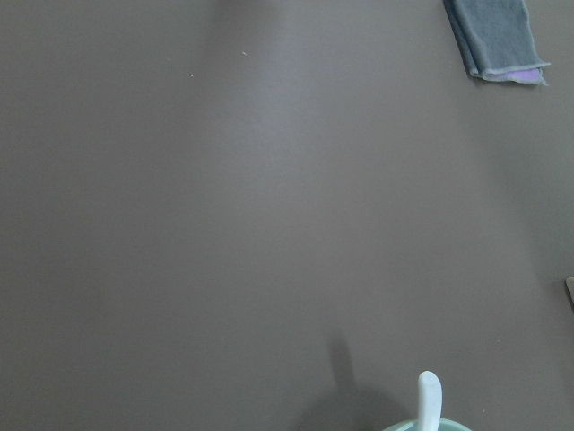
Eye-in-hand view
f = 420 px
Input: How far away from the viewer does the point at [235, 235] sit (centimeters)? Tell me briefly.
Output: Seen from the camera, the point at [235, 235] lies at a depth of 40.3 centimeters.
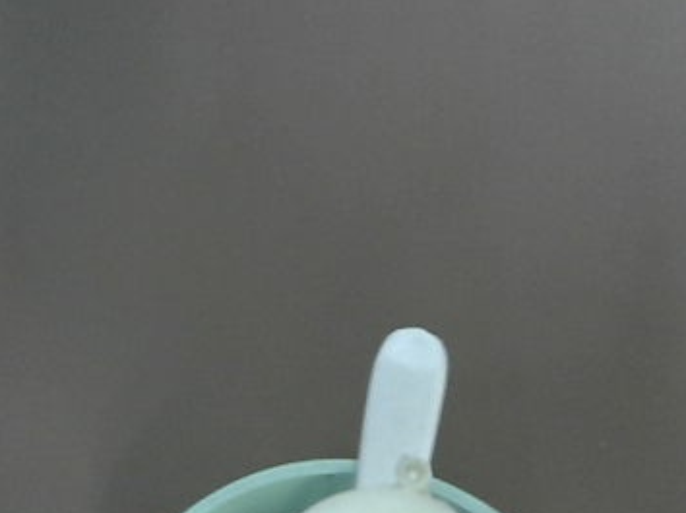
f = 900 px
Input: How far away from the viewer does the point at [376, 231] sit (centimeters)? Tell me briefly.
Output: Seen from the camera, the point at [376, 231] lies at a depth of 28.7 centimeters.
